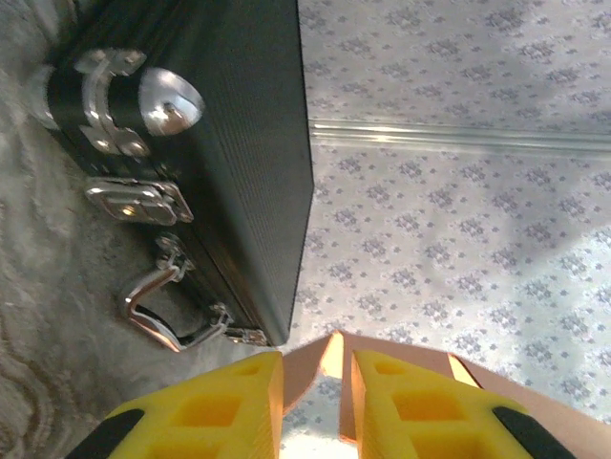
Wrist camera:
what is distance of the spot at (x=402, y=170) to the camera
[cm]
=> 80.2 cm
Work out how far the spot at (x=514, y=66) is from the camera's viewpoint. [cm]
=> 57.1 cm
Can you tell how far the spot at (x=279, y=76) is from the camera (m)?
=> 0.243 m
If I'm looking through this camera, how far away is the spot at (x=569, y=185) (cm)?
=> 74.7 cm
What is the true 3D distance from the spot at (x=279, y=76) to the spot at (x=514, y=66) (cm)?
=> 49.2 cm
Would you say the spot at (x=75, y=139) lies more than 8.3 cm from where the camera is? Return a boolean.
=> true
